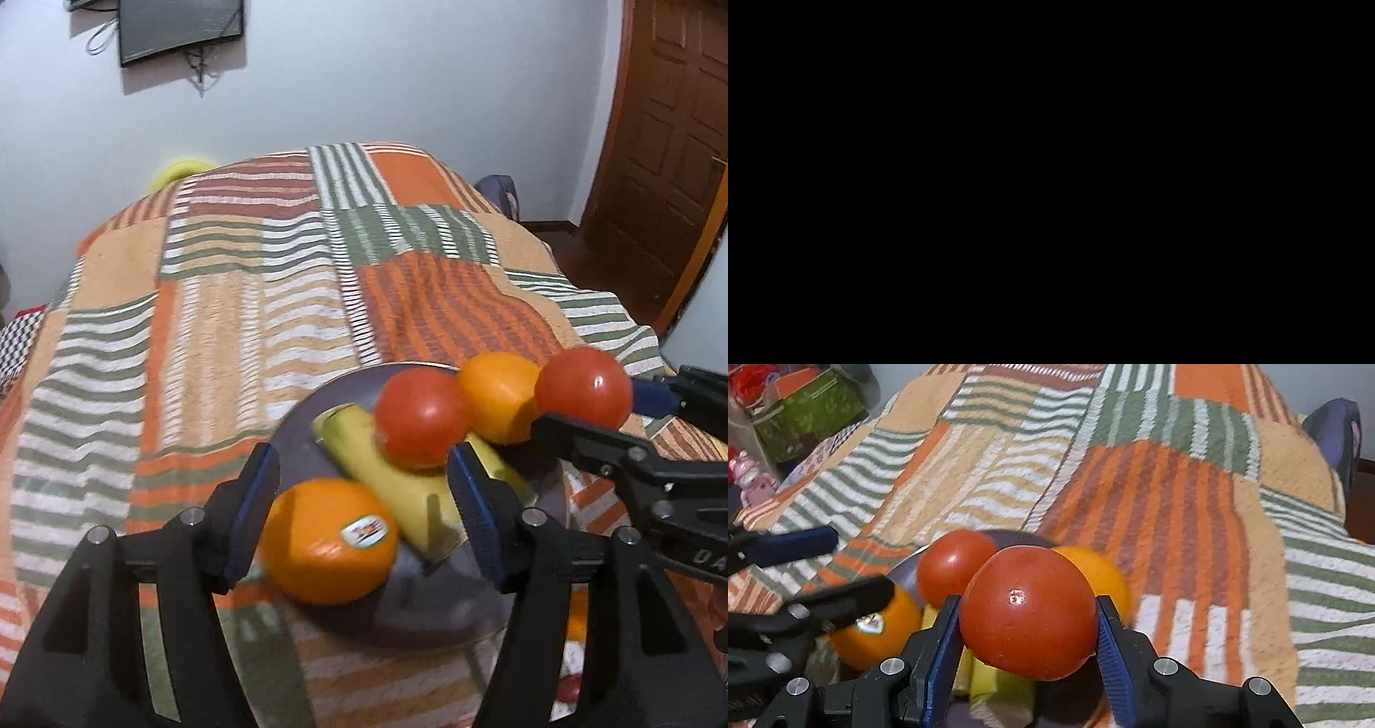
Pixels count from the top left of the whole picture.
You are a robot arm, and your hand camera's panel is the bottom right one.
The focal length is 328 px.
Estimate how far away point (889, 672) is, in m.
0.073
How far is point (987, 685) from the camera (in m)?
0.154
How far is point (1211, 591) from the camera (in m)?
0.194
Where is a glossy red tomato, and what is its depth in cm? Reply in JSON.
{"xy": [1028, 610], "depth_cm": 8.8}
